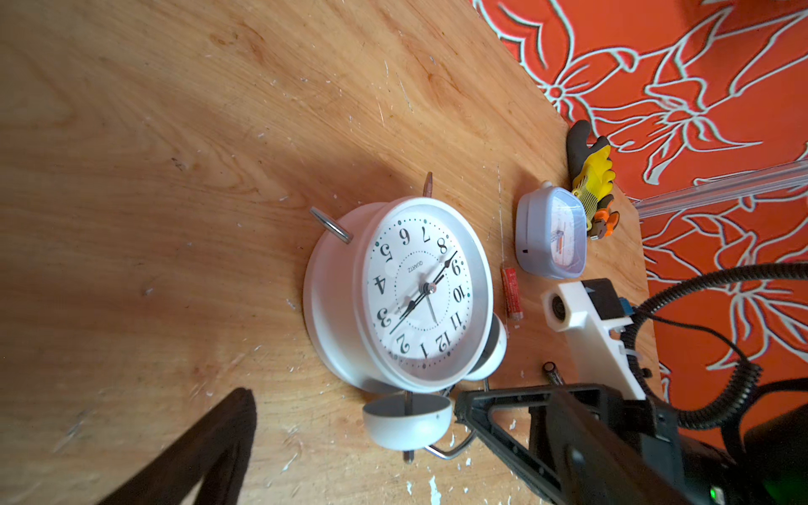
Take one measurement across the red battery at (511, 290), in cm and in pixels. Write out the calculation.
True size ≈ 5.0 cm
Endpoints: (508, 268), (516, 320)
Apparent size = √((516 − 508)² + (320 − 268)²) = 53 px
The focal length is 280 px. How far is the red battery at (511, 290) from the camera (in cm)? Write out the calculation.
Distance from the camera = focal length × true size ÷ apparent size = 280 × 5.0 ÷ 53 = 26.4 cm
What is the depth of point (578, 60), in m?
0.440
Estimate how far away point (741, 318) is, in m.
0.572
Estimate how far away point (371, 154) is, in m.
0.215
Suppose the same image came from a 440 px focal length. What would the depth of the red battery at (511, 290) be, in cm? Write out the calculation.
Distance from the camera = focal length × true size ÷ apparent size = 440 × 5.0 ÷ 53 = 41.5 cm
